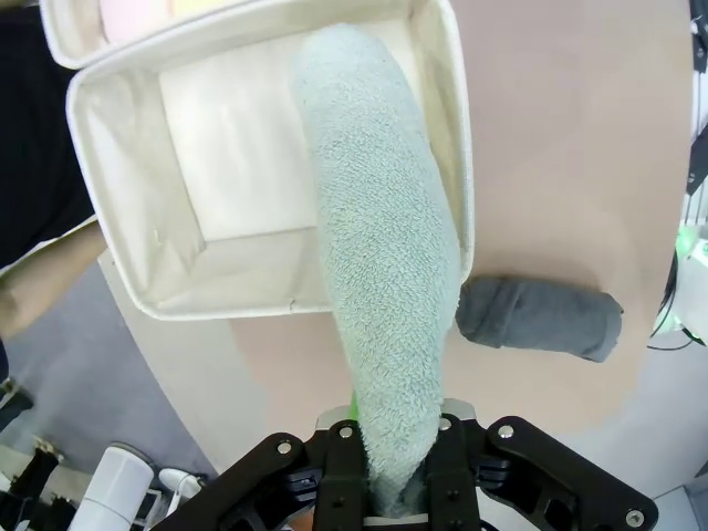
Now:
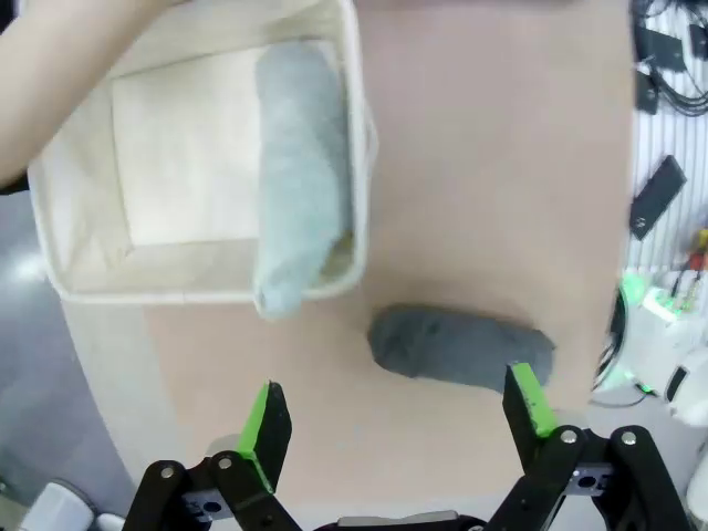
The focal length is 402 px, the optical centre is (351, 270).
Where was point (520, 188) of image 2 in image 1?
[594, 160]
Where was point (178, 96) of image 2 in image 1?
[238, 83]
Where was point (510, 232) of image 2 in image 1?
[584, 203]
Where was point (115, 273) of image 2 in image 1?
[198, 278]
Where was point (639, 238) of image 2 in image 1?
[689, 193]
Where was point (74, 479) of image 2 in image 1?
[131, 441]
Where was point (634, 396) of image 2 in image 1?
[682, 340]
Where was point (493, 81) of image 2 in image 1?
[570, 54]
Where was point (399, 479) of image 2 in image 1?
hidden
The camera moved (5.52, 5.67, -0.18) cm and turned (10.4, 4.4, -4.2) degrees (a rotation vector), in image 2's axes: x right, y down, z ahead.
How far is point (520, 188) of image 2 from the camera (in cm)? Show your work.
In image 1: (594, 160)
Lens distortion: too large to triangulate
Depth by eye ≈ 39.3 cm
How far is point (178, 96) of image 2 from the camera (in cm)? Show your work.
In image 1: (238, 83)
Lens distortion: too large to triangulate
Depth by eye ≈ 35.9 cm
